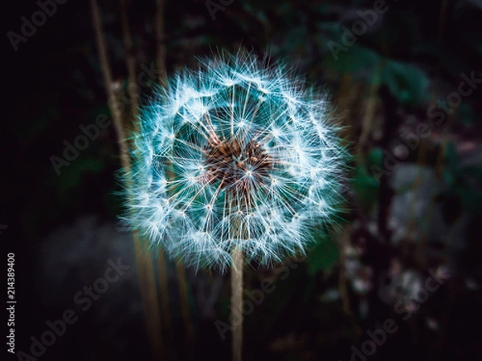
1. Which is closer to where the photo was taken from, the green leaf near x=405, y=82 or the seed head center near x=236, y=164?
seed head center
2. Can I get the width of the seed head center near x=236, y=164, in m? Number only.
0.014
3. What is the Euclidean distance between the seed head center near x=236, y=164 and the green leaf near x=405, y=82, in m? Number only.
0.070
